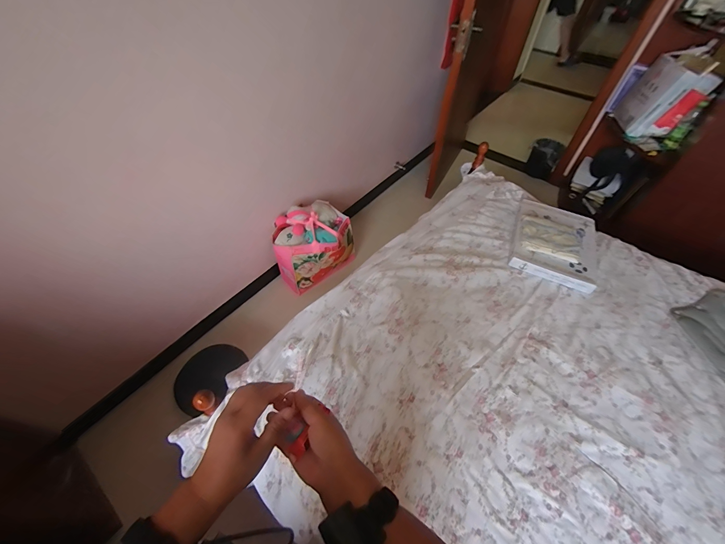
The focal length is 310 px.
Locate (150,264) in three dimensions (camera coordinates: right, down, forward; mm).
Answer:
(-846, -31, 1228)

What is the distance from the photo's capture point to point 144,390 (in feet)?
4.263

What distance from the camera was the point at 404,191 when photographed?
7.254 feet

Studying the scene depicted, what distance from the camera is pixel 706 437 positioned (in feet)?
2.692

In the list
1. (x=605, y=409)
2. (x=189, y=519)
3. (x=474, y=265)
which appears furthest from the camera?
(x=474, y=265)

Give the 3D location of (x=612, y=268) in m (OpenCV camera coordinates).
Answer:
(0.970, -0.015, 1.193)

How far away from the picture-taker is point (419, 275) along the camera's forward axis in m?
1.089

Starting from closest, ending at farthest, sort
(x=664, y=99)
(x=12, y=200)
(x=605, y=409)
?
(x=12, y=200) < (x=605, y=409) < (x=664, y=99)

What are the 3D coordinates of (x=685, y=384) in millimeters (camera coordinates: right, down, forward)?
(942, 328, 898)

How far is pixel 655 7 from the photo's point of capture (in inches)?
60.90

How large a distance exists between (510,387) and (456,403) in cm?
17.6

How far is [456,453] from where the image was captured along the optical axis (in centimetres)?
81.5

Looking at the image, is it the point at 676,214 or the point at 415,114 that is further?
the point at 415,114

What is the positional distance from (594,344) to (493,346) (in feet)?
1.093

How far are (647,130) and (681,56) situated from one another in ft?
1.074

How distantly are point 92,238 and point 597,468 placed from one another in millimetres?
1633

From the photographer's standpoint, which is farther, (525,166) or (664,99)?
(525,166)

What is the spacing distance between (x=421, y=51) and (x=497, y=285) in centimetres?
166.7

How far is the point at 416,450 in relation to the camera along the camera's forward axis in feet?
2.662

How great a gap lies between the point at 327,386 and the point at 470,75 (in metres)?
2.063

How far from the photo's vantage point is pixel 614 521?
0.738 meters

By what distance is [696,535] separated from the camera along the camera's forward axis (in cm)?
71.8

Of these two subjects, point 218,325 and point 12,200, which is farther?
point 218,325
